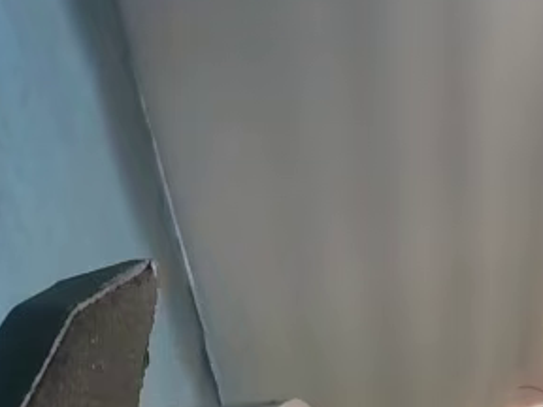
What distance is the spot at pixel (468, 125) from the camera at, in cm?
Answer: Maybe 70.6 centimetres.
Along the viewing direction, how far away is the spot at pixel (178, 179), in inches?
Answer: Close to 28.7 inches.
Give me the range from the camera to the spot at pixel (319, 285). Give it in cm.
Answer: Maybe 82.6 centimetres.
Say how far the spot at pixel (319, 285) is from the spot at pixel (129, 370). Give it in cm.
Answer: I get 73.5 centimetres.
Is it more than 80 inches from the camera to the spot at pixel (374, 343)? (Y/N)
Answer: N
